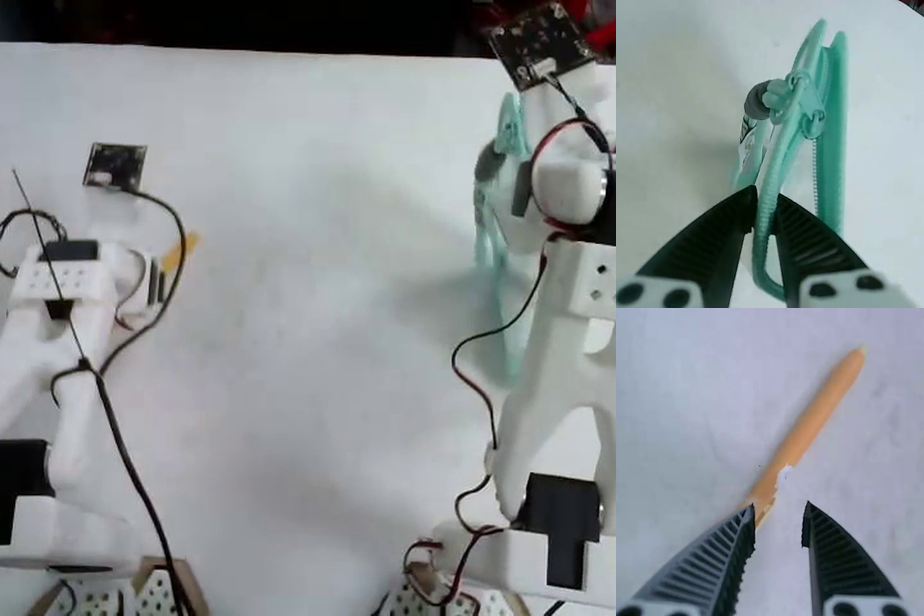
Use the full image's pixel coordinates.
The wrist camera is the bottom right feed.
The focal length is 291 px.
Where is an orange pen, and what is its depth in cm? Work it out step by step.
Location: (817, 420)
Edges: (794, 426), (814, 439)
Size in pixels = √((814 - 794)² + (439 - 426)²) = 24 px
Real size ≈ 1.2 cm
Distance = focal length · real size / size in pixels = 291 · 1.2 / 24 = 14.5 cm
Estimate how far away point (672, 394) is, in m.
0.149
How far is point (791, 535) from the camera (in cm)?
15.2
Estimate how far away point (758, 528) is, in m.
0.152
